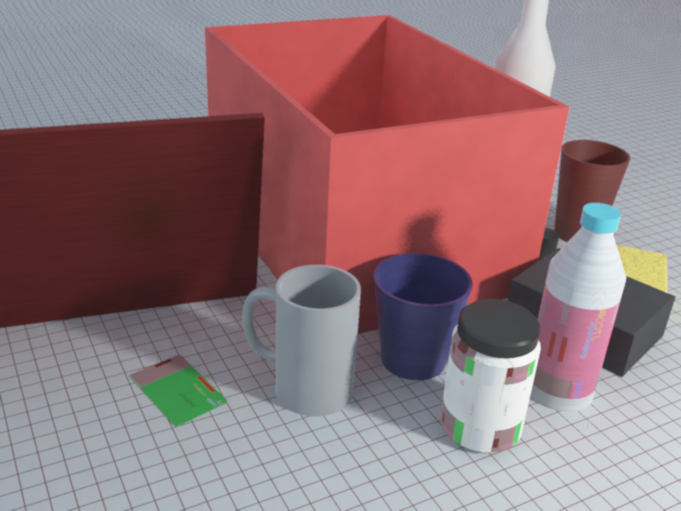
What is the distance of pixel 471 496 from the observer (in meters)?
0.620

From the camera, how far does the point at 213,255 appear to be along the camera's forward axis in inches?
31.36

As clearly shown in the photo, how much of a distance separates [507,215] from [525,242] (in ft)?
0.159

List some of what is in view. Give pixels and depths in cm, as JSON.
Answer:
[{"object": "card", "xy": [178, 390], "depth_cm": 71.1}, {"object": "jar", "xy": [490, 375], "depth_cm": 61.4}]

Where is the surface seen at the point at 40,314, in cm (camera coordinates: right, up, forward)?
(-30.1, -5.9, 78.2)

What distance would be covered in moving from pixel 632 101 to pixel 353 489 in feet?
3.693

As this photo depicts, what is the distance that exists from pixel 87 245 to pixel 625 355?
20.67 inches

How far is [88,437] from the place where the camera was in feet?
2.152

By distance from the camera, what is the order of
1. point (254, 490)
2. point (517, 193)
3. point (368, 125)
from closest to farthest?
point (254, 490) → point (517, 193) → point (368, 125)

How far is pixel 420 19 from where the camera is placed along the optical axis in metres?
1.961

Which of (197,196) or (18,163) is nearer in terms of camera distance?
(18,163)

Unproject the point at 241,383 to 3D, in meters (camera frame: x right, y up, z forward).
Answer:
(-0.092, -0.119, 0.724)

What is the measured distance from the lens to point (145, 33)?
172.7 centimetres

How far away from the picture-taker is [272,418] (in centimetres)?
68.6

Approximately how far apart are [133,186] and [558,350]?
0.410 meters

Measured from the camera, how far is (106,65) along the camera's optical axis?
4.992ft

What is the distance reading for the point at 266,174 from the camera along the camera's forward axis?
2.780 ft

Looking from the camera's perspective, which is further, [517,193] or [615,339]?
[517,193]
